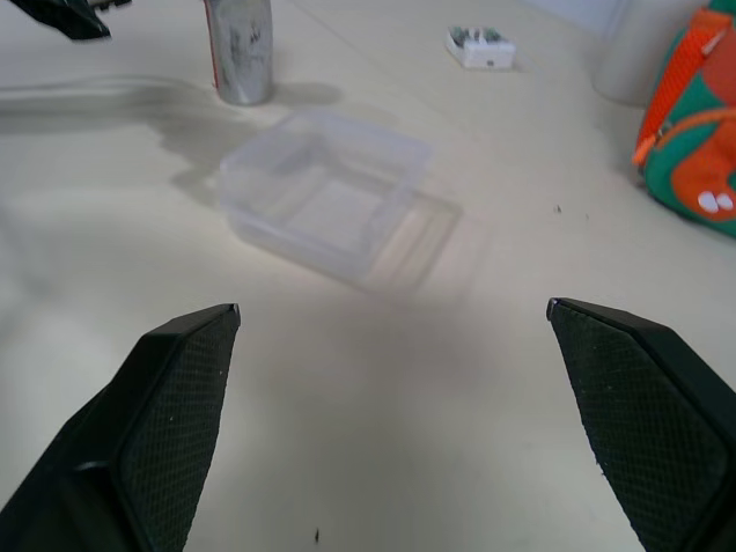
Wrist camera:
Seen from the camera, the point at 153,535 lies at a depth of 62 millimeters.
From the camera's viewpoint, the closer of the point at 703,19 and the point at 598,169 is the point at 703,19.
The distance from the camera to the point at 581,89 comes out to 524 millimeters.
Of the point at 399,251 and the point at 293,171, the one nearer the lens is the point at 399,251.
